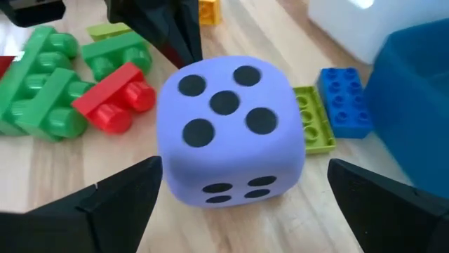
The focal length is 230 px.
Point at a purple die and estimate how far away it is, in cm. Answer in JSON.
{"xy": [231, 134], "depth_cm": 11.7}
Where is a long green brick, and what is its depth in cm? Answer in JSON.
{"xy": [106, 53], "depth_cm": 23.0}
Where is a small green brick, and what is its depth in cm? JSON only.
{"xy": [318, 134], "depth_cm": 18.6}
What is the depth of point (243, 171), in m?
0.114
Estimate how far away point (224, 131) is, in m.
0.118
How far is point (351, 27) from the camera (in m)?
0.228
